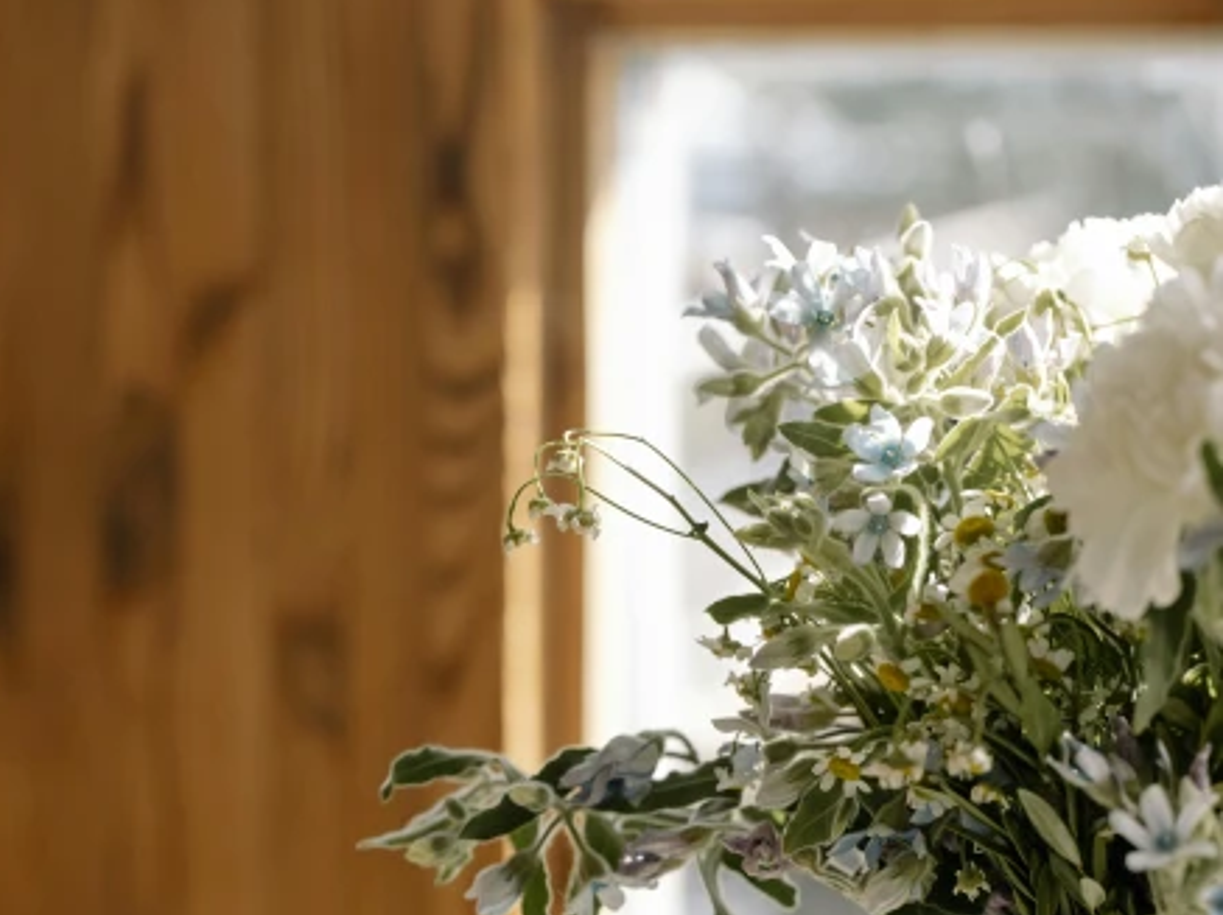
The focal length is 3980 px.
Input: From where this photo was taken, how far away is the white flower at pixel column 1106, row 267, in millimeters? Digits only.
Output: 905
